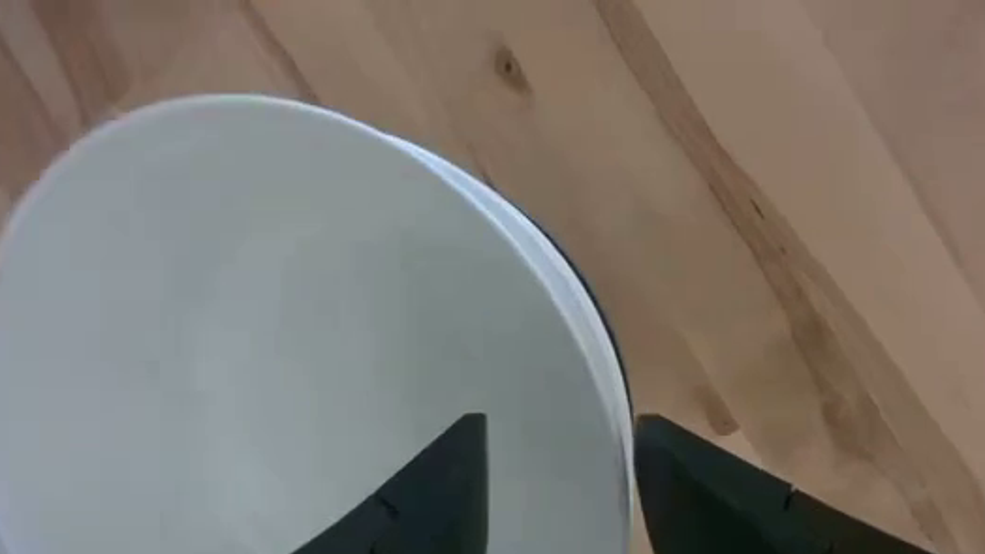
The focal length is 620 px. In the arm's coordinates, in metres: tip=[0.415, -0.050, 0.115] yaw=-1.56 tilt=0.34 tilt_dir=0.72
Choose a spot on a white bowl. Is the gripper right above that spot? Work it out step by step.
White bowl: pixel (264, 301)
Where the gripper would land: (622, 351)
Error right in the picture ≈ -0.075 m
Error up in the picture ≈ 0.023 m
Picture right, in the arm's axes = (cos(yaw), sin(yaw)) = (cos(-1.56), sin(-1.56)) = (0.011, -1.000)
Picture up, in the arm's axes = (-sin(yaw), cos(yaw)) = (1.000, 0.011)
Move = error right * picture right + error up * picture up = -0.075 * (0.011, -1.000) + 0.023 * (1.000, 0.011) = (0.022, 0.075) m
New position = tip + move = (0.415, -0.050) + (0.022, 0.075) = (0.437, 0.025) m
Length of the move = sqrt(0.022^2 + 0.075^2) = 0.078 m
Lined up (within 0.02 m)? 0.078 >= 0.02, so no
